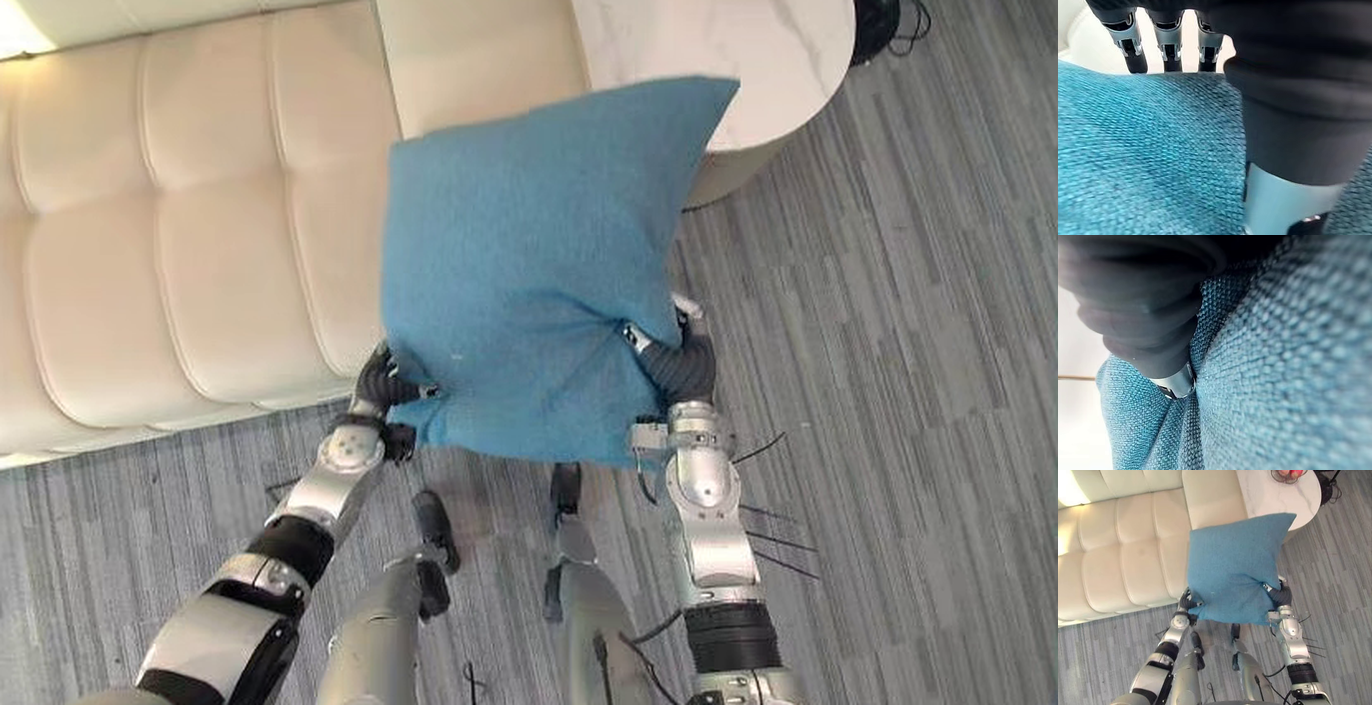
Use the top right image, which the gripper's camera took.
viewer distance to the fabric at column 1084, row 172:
10 cm.
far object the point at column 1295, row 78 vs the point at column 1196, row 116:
The point at column 1196, row 116.
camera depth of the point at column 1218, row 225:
9 cm.
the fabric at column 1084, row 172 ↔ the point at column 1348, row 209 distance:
11 cm.
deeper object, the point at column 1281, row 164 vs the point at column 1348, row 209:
The point at column 1348, row 209.
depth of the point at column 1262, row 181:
7 cm.
